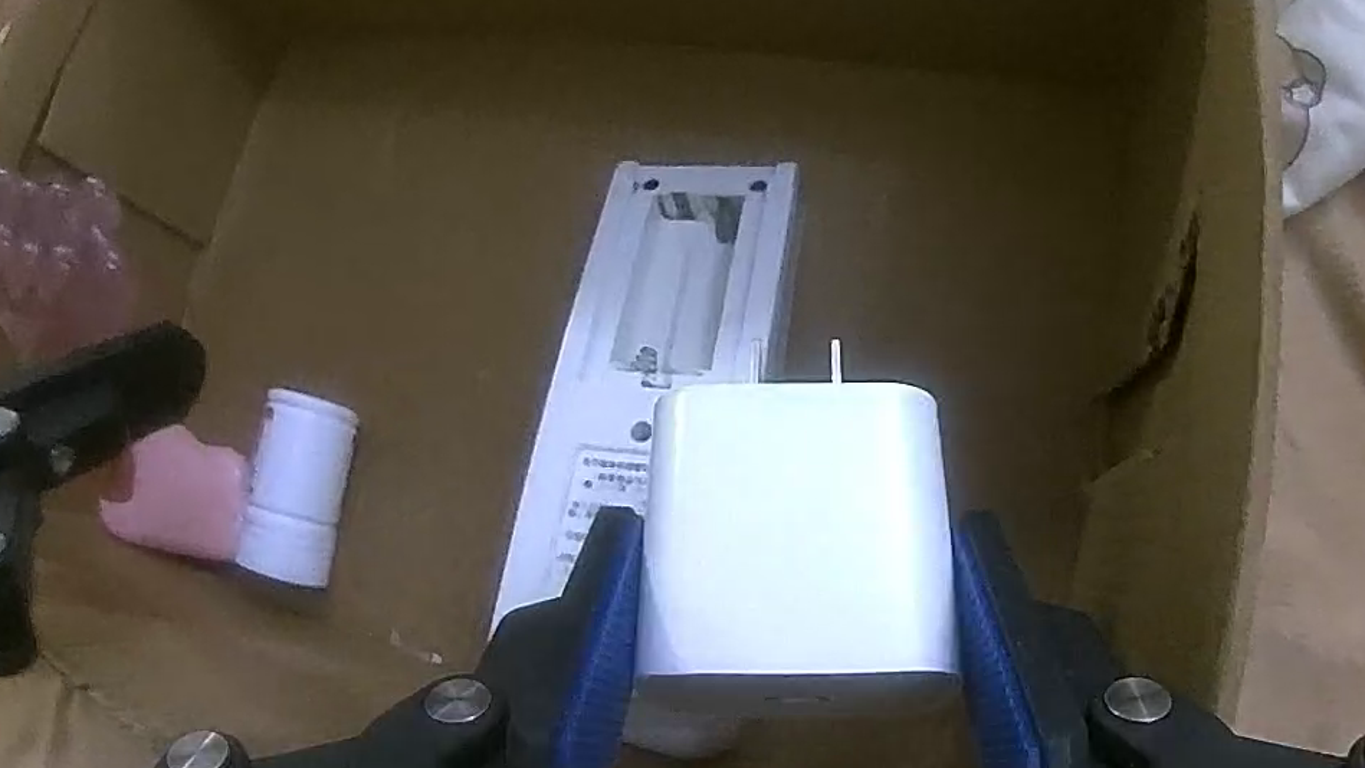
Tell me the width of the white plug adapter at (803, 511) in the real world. about 4 cm
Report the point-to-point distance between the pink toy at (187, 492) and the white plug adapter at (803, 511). about 19 cm
